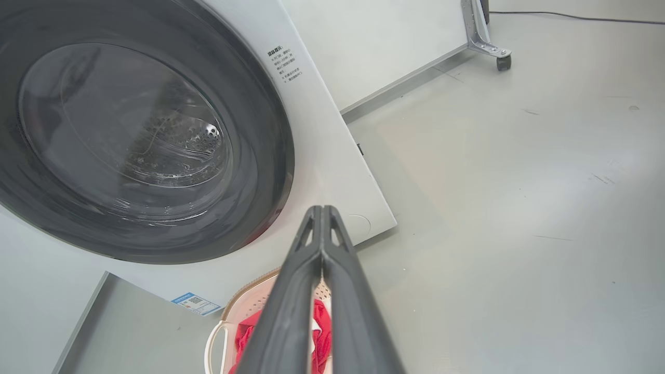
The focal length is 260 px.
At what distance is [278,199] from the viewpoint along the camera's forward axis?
456mm

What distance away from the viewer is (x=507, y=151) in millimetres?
632

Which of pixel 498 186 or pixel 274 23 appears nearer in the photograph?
pixel 274 23

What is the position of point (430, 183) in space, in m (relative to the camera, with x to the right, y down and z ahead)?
(0.263, -0.062, 0.690)

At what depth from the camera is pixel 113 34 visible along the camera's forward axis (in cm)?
28.8

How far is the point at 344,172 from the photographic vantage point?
0.480m

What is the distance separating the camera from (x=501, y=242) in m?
0.499

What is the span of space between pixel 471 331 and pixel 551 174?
378 mm

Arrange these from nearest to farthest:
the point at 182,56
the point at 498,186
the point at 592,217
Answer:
the point at 182,56, the point at 592,217, the point at 498,186

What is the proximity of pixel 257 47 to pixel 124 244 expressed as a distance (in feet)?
1.441

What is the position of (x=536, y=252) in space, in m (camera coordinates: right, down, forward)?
(0.371, 0.084, 0.457)

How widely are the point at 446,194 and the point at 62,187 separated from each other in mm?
772

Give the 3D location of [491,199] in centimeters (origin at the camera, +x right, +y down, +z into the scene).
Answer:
(35.5, -1.7, 57.0)

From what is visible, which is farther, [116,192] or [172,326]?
[172,326]

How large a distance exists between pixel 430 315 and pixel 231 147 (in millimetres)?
463

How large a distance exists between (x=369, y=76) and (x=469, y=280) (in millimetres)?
789

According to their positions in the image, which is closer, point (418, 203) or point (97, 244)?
point (97, 244)

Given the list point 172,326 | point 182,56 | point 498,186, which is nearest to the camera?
point 182,56

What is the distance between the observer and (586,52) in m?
0.713

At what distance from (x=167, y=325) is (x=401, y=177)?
89.7cm

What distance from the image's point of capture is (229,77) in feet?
1.087

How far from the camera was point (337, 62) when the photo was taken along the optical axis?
0.899 meters

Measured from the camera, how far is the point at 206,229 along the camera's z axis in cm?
47.7
